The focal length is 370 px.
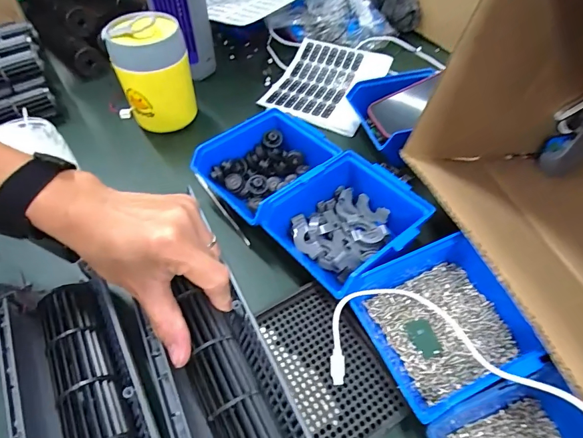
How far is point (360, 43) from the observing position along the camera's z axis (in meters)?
0.668

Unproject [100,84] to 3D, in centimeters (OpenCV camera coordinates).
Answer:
(-32.1, -22.7, 62.8)

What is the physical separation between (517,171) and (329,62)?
1.167 feet

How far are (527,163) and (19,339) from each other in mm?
565

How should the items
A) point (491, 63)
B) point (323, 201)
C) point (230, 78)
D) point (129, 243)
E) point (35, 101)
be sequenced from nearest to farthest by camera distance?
point (129, 243) → point (491, 63) → point (323, 201) → point (35, 101) → point (230, 78)

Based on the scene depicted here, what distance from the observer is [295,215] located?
0.406m

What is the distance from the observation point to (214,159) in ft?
1.441

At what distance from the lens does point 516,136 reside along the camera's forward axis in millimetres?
438

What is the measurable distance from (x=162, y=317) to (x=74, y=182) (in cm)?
12.5

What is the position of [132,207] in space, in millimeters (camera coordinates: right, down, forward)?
(-120, -8, 281)

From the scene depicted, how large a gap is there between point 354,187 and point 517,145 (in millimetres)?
209

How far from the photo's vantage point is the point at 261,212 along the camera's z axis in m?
0.374

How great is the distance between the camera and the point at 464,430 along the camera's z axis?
0.960 ft

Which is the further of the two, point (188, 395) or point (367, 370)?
point (367, 370)

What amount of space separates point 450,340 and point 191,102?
435 millimetres

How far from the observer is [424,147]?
397 millimetres

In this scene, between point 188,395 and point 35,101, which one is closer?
point 188,395

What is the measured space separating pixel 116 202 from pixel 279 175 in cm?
22.2

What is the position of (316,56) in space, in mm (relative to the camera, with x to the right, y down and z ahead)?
(44, -285, 655)

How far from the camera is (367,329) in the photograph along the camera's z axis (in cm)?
34.0

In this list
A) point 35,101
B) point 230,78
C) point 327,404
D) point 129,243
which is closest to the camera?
point 129,243

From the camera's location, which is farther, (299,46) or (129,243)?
(299,46)

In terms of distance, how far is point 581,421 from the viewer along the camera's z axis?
0.297m
